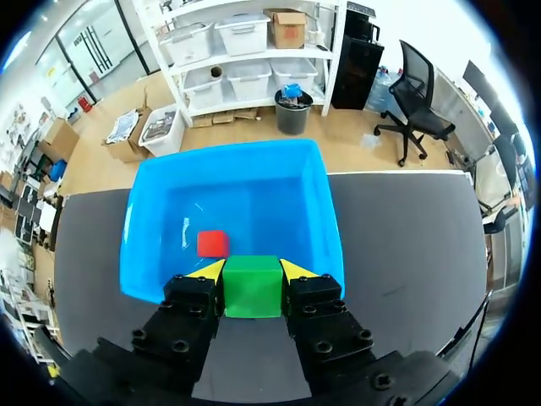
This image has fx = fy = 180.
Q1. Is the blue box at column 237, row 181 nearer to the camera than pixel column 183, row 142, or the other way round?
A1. the blue box at column 237, row 181

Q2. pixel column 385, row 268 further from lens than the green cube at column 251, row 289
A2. yes

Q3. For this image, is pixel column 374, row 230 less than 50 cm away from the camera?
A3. yes

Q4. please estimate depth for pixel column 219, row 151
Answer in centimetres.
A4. 18.8 cm

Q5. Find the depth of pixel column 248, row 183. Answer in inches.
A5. 9.5 in

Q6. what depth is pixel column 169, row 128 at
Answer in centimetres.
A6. 116.9 cm

